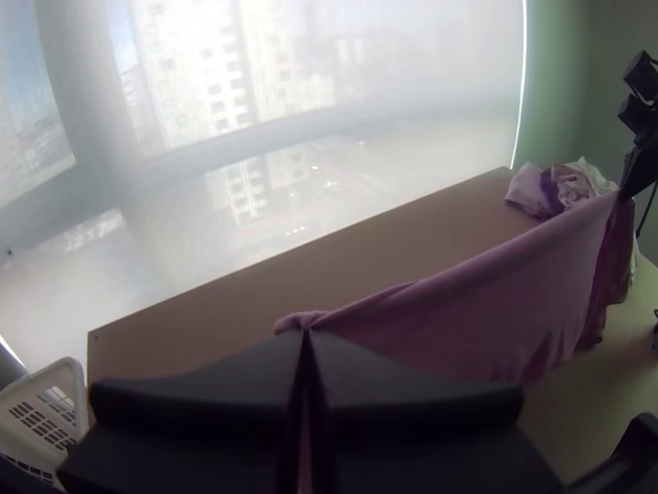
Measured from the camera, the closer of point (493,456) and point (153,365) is point (493,456).
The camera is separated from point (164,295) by 688 mm.
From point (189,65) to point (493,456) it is 634 mm.
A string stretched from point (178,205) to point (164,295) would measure 238 mm.
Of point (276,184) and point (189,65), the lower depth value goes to point (189,65).
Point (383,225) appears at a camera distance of 675 mm.
